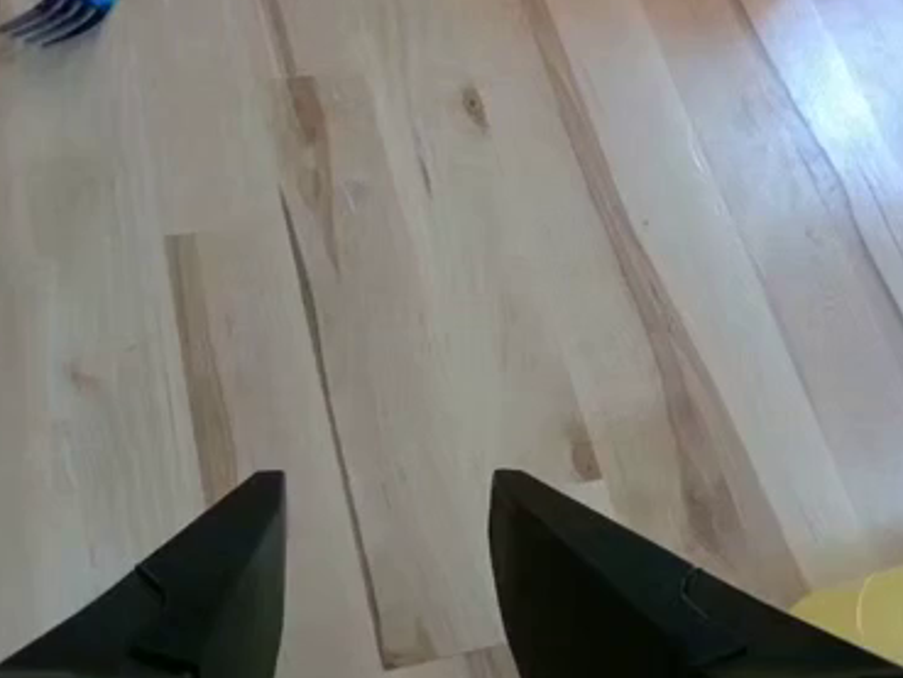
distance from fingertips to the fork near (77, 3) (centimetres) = 27.9
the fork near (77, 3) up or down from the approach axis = up
